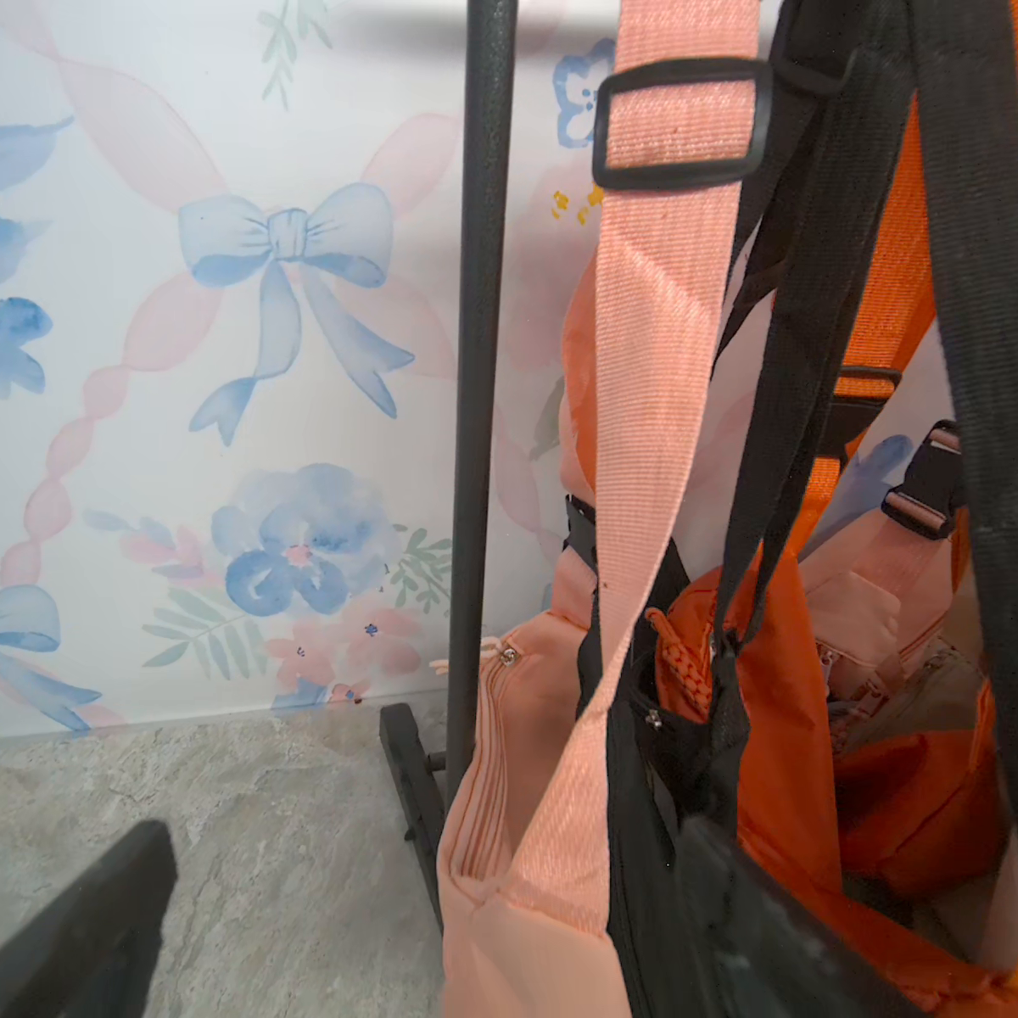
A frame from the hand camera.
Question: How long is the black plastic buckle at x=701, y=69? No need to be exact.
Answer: About 45 mm, I think.

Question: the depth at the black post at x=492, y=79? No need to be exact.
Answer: 174 mm, roughly.

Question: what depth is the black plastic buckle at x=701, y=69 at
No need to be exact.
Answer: I'd estimate 152 mm.

